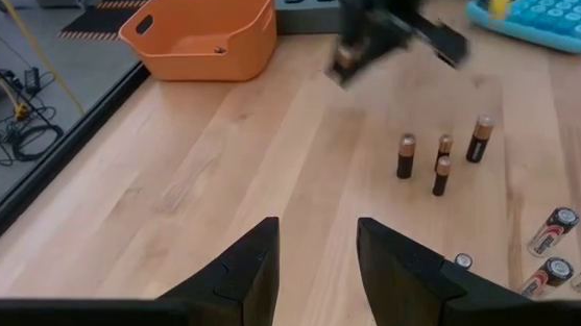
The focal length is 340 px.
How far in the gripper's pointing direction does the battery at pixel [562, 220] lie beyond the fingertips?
0.101 m
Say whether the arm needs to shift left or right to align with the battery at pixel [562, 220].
right
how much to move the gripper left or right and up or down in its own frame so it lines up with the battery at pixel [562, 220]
0.169 m to the right, 0.046 m down
